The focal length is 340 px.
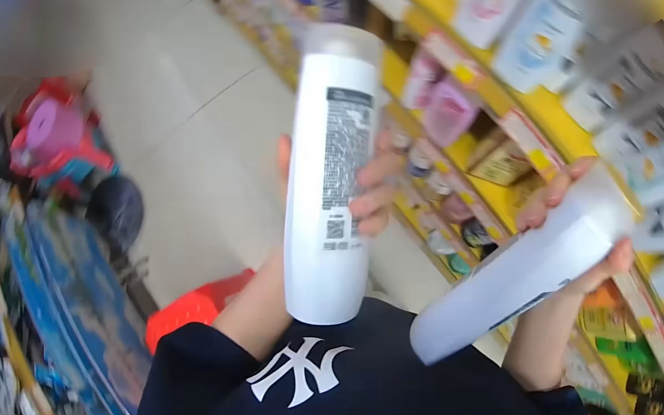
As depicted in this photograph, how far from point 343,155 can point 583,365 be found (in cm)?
83.4

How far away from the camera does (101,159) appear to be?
1.514m

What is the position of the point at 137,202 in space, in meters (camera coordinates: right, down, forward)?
(-0.899, -0.026, 1.389)

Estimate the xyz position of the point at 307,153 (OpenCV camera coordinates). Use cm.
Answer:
(-1.6, -3.5, 22.3)

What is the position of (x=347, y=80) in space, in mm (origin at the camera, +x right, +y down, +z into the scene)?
(9, -86, 223)

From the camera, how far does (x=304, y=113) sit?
222mm

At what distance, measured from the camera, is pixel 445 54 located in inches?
16.11

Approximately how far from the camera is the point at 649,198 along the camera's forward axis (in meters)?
0.251

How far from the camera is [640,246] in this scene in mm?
291

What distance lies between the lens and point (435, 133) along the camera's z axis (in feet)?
2.022

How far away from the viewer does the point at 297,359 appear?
9.75 inches

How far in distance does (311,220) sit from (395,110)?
0.522 meters

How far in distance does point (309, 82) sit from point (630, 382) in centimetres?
92.2

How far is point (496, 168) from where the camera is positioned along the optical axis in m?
0.547

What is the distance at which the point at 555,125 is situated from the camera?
35.8 cm
